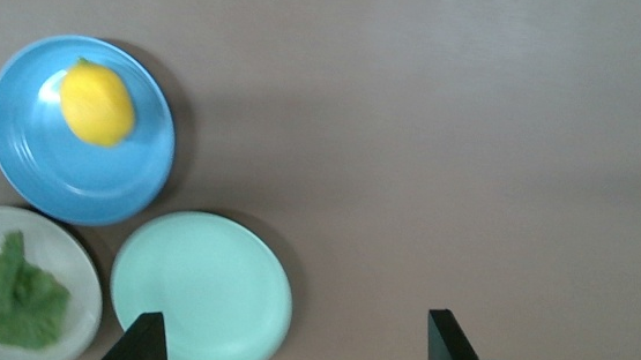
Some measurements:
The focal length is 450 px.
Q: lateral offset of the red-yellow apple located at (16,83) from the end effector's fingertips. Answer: I don't see a red-yellow apple.
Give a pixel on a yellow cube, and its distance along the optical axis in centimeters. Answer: The camera can't see the yellow cube from here.
How close are the fingertips to the lemon, distance-wise? Answer: The fingertips are 35.1 centimeters from the lemon.
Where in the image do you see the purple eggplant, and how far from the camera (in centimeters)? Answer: I don't see a purple eggplant.
